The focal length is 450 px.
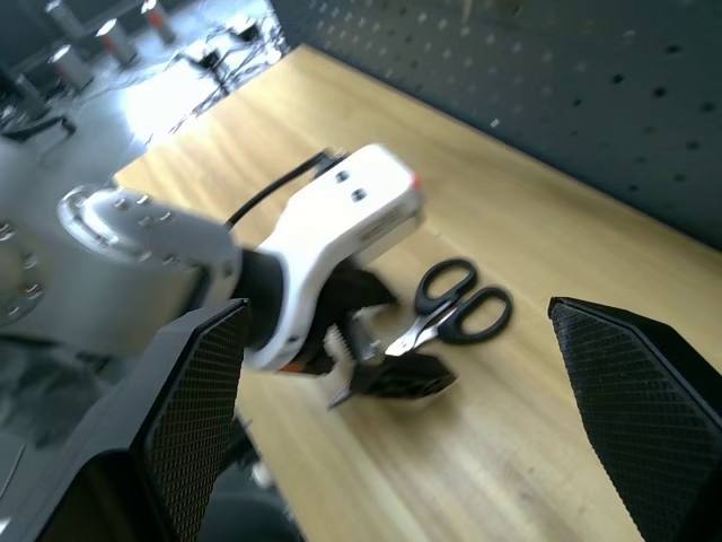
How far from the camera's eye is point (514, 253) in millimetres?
307

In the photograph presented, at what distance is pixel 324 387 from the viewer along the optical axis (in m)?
0.298

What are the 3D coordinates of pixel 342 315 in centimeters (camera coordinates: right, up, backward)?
(-0.7, -2.4, -23.9)

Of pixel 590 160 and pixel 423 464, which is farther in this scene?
pixel 590 160

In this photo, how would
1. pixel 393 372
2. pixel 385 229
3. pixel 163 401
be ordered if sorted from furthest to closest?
1. pixel 393 372
2. pixel 385 229
3. pixel 163 401

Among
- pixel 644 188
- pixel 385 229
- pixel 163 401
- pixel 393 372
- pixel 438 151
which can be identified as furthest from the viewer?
pixel 438 151

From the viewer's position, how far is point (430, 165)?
38.1 centimetres

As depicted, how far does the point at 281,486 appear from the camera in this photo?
27.3cm

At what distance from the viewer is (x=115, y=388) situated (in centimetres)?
6.6

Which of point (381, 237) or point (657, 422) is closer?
point (657, 422)

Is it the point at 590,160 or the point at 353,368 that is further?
the point at 590,160

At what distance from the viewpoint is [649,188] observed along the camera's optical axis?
0.279 meters

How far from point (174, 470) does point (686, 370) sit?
77 millimetres

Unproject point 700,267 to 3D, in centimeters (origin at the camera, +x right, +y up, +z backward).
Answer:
(20.7, 0.2, -26.5)

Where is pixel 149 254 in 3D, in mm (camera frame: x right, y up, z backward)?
(-73, 6, -157)

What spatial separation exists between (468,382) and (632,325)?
20.4cm

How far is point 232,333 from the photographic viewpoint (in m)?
0.093

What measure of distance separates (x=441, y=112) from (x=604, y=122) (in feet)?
0.557

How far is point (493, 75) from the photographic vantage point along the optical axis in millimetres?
326

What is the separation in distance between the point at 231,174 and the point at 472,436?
349 mm

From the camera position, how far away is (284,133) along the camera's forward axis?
1.565ft

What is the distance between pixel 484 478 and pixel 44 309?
22.0 centimetres

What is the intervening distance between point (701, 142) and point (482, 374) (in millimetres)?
172
